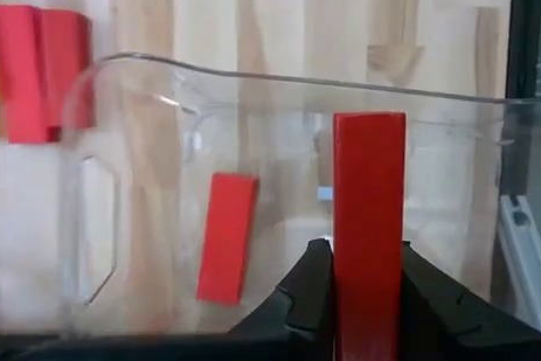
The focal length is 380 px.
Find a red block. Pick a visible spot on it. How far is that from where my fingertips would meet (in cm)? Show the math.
Where the fingertips would meet: at (363, 257), depth ~ 11.0 cm
Red block: at (368, 247), depth ~ 8.3 cm
Ahead = object depth - fingertip depth = 8.3 - 11.0 = -2.7 cm
Right of the fingertips ~ -0.1 cm
Down from the fingertips ~ -0.7 cm
Distance = sqrt(ahead**2 + right**2 + down**2) = sqrt((-2.7)**2 + (-0.1)**2 + (-0.7)**2) = 2.8 cm
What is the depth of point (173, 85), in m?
0.26
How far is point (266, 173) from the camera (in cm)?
27.2
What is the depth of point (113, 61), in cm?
26.2
